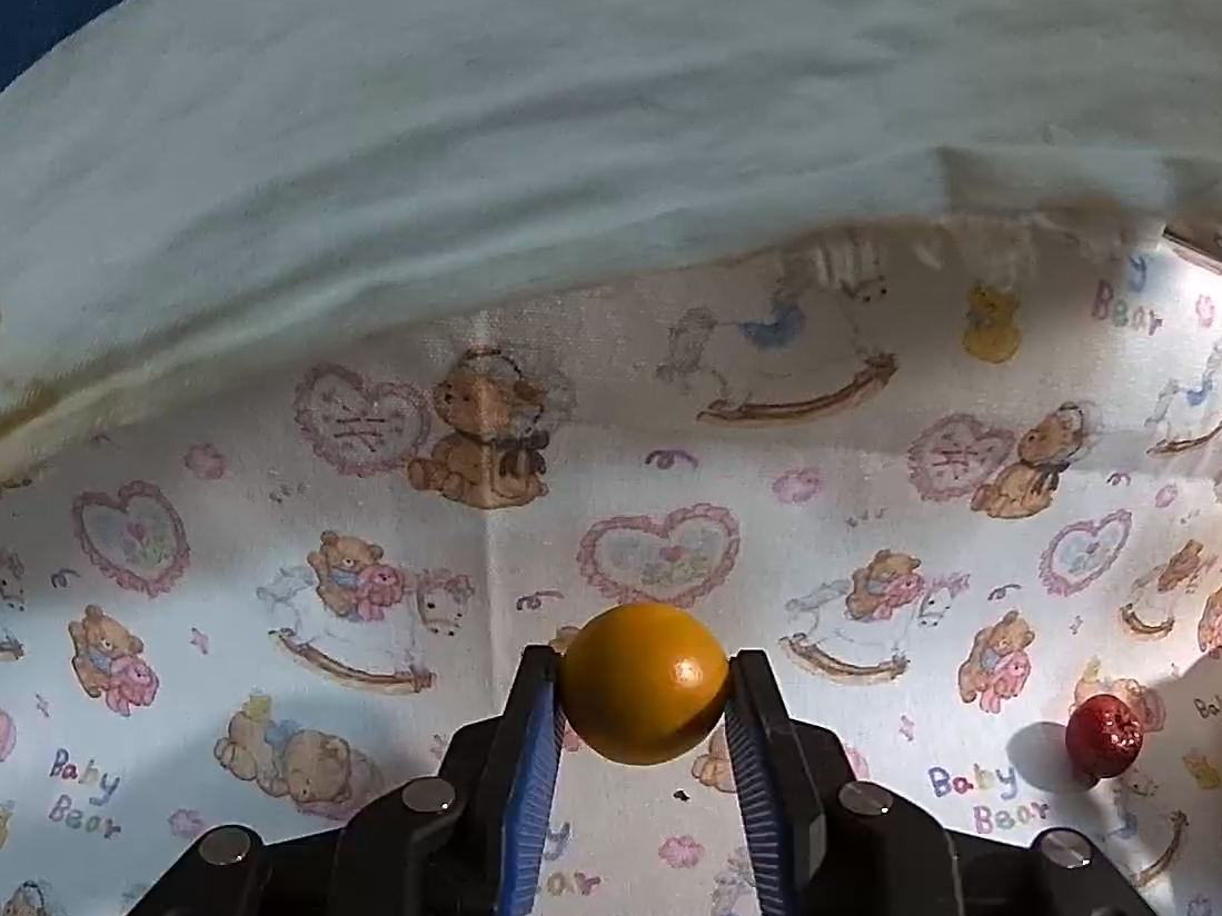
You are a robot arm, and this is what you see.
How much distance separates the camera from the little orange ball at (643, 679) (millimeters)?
I'd estimate 105 millimeters.
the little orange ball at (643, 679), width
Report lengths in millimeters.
About 28 millimeters, judging by the image.
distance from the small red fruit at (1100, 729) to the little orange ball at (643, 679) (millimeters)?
Just about 157 millimeters.
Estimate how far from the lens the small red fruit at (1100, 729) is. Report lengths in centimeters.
Approximately 16.3 centimeters.
